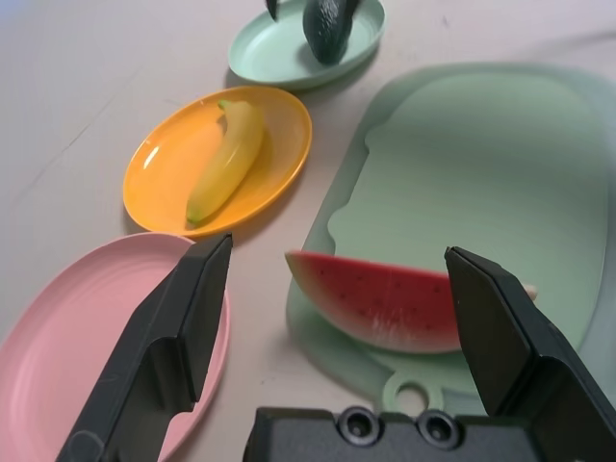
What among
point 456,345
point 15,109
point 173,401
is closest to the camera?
point 173,401

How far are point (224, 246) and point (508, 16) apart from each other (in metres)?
0.43

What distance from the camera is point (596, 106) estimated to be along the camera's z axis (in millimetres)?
299

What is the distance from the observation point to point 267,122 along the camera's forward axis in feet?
1.32

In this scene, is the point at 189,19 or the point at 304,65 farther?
the point at 189,19

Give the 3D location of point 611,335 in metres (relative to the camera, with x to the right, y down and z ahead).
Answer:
(0.169, 0.057, 0.209)

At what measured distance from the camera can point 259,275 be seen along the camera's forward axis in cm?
30.3

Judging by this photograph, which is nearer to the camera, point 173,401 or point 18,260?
point 173,401

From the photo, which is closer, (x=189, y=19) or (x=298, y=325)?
(x=298, y=325)

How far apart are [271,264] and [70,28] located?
743 millimetres

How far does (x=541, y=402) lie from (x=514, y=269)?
0.19 metres

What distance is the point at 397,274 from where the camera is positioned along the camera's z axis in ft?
0.64

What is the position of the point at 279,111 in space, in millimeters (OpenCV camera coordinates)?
(-29, -128, 400)

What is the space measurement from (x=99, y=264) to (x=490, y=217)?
0.32 m

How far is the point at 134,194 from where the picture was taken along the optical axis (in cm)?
37.7

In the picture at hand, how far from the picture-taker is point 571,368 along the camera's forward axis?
0.07 metres

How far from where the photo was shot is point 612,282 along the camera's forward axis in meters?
0.22

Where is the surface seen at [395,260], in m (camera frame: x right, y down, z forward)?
(0.064, 0.020, 0.276)

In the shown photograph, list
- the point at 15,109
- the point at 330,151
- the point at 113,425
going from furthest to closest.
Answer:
the point at 15,109 → the point at 330,151 → the point at 113,425

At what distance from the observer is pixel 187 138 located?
42.6cm

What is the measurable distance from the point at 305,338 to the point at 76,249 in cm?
26.4

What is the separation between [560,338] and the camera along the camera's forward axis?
81 mm

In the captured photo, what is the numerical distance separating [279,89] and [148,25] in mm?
382
